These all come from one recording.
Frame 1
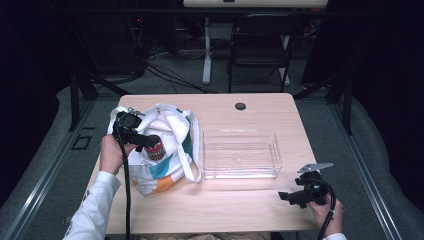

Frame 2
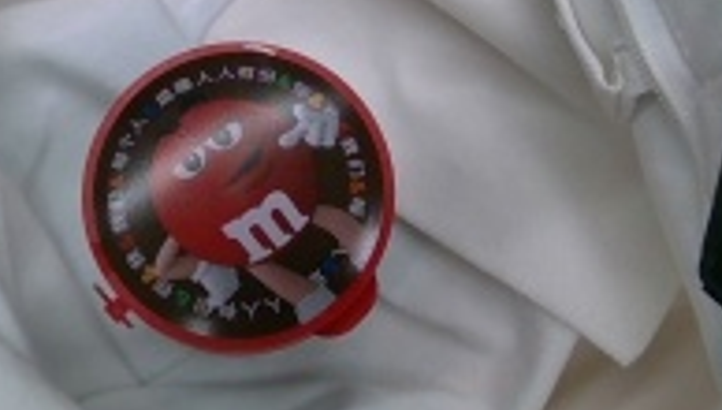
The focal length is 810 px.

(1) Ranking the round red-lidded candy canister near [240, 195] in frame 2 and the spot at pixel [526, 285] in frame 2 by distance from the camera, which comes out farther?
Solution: The spot at pixel [526, 285] in frame 2
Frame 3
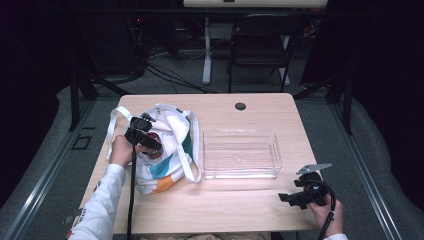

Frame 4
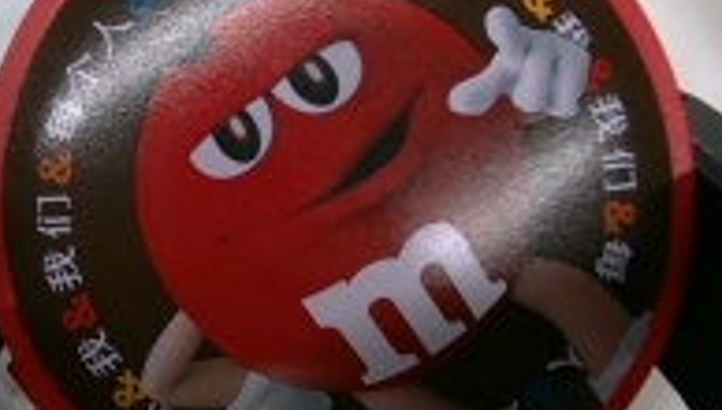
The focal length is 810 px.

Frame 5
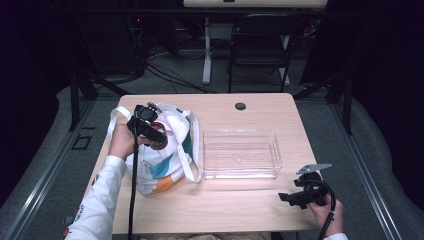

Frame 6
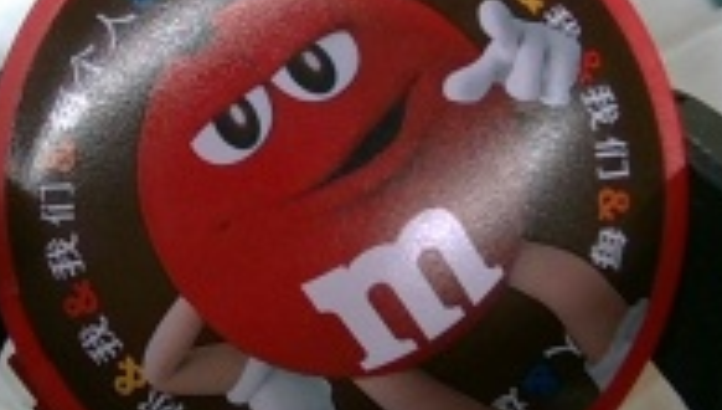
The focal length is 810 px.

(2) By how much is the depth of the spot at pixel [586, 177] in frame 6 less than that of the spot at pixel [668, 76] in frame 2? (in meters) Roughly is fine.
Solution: 0.10 meters
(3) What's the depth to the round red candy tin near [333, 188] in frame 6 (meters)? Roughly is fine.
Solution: Roughly 0.08 meters
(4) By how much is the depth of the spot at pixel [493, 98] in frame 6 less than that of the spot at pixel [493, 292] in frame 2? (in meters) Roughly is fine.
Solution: 0.15 meters
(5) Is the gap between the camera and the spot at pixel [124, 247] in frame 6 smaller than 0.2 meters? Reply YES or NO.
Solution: YES
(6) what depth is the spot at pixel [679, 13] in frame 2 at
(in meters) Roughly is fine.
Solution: Roughly 0.18 meters
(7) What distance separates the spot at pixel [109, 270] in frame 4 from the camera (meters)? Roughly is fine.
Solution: Roughly 0.07 meters
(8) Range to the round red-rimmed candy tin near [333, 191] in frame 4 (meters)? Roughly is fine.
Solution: Roughly 0.07 meters
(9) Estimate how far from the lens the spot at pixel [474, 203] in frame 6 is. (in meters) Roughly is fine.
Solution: Roughly 0.08 meters
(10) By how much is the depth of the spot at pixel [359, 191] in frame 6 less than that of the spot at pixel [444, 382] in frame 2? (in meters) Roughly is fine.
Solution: 0.15 meters
